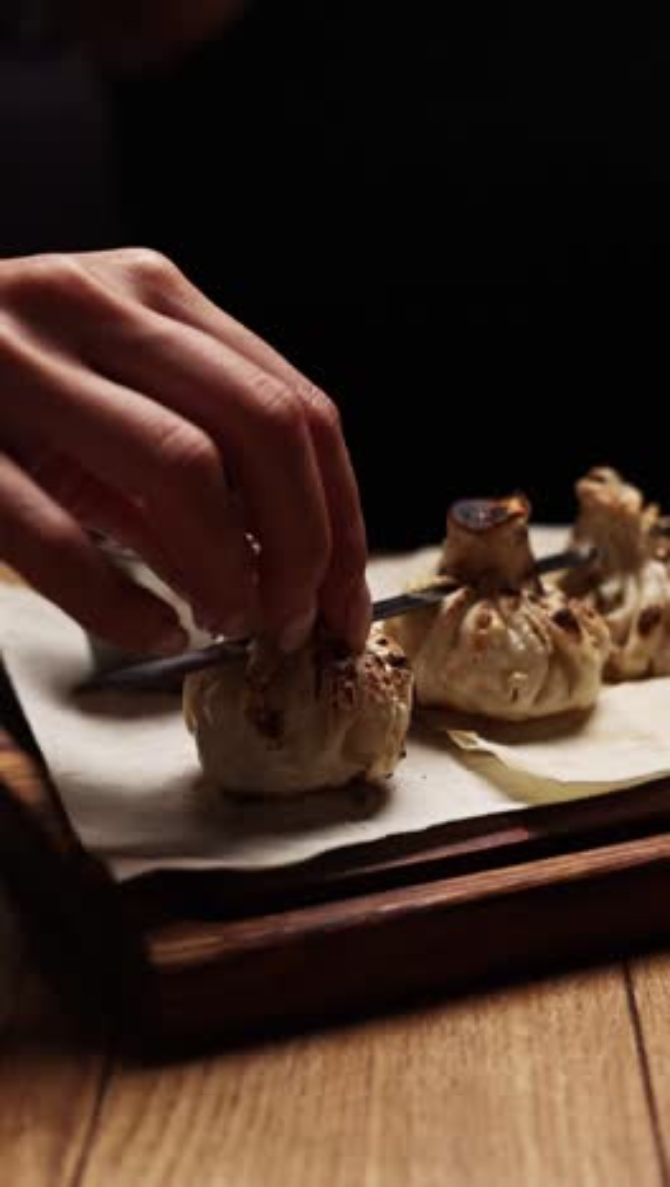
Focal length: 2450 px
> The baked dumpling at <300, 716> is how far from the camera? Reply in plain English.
Seen from the camera, the baked dumpling at <300, 716> lies at a depth of 20.7 inches.
